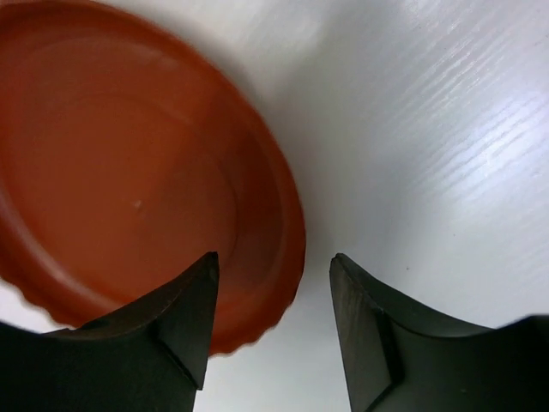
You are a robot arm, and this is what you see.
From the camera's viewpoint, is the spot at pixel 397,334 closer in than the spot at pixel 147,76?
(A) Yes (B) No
A
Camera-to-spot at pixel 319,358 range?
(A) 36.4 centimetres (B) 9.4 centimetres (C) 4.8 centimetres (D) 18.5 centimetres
D
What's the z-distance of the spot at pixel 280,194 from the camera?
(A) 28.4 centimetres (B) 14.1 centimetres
B
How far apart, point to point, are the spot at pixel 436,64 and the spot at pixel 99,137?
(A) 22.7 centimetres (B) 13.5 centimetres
B
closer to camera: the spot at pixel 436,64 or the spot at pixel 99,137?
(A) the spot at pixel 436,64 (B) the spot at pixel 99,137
A
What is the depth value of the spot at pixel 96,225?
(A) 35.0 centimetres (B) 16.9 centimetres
B
